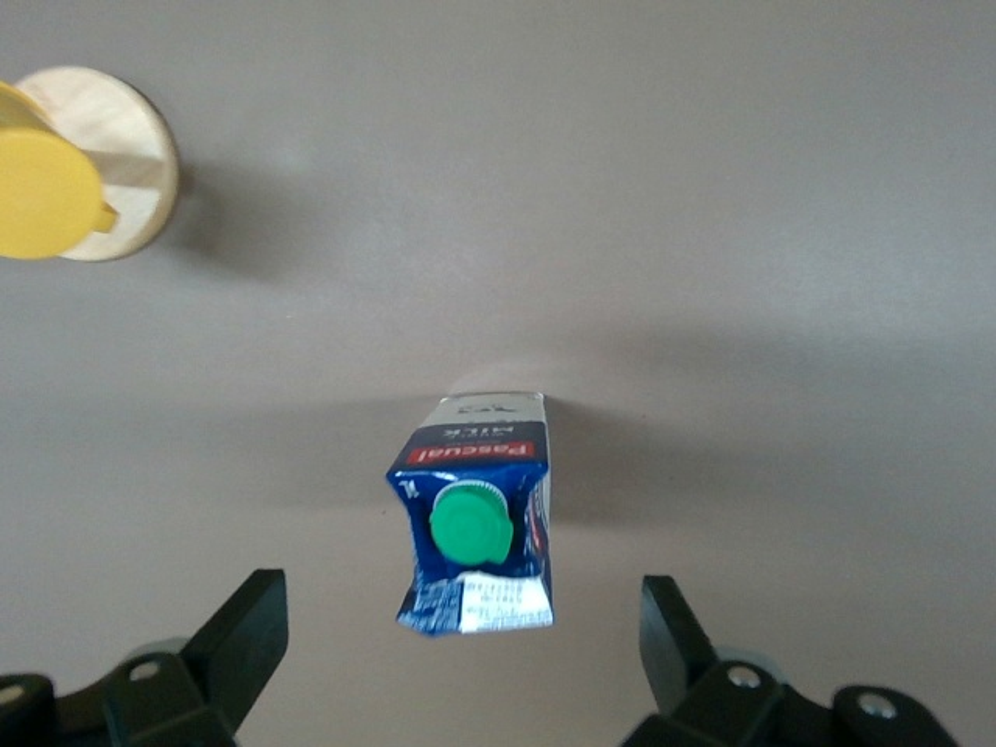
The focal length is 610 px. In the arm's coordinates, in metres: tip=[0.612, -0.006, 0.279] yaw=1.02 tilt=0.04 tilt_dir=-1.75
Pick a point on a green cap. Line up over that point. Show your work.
Green cap: pixel (472, 525)
Spot straight below the gripper: (484, 513)
Offset right in the picture ≈ -0.005 m
Offset up in the picture ≈ -0.005 m
Picture right, in the arm's axes = (cos(yaw), sin(yaw)) = (cos(1.02), sin(1.02)) = (0.523, 0.852)
Picture up, in the arm's axes = (-sin(yaw), cos(yaw)) = (-0.852, 0.523)
Move = offset right × picture right + offset up × picture up = -0.005 × (0.523, 0.852) + (-0.005) × (-0.852, 0.523) = (0.002, -0.007) m
Goal = tip + move = (0.612, -0.006) + (0.002, -0.007) = (0.614, -0.013) m
Distance to move = √(0.002² + (-0.007)²) = 0.007 m
Lined up before the move (within 0.02 m)? 0.007 < 0.02, so yes
